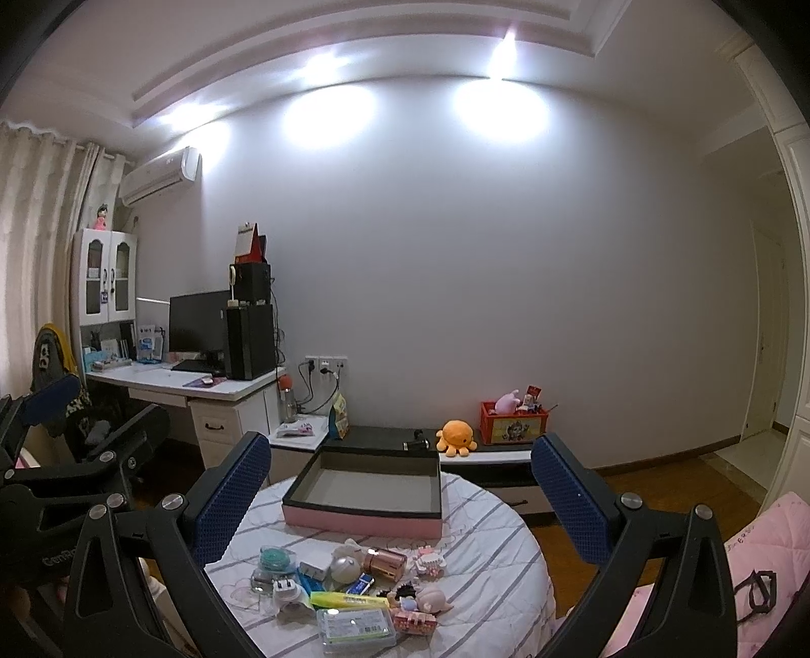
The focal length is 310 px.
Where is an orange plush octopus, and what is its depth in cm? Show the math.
Location: (457, 436)
Edge pixels: (436, 439), (474, 438)
Span in the image = sqrt((474 - 436)**2 + (439 - 438)**2) = 38 px
Physical span ~ 17.6 cm
Depth = focal length * physical span / span in the image = 310 * 17.6 / 38 = 143.6 cm
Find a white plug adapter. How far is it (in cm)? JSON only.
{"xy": [290, 598], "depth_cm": 27.0}
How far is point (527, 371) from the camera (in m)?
1.575
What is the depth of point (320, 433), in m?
1.497
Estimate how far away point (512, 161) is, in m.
1.428
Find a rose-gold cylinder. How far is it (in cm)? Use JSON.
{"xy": [386, 562], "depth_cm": 36.0}
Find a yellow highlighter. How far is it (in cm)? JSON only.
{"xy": [350, 601], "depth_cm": 28.7}
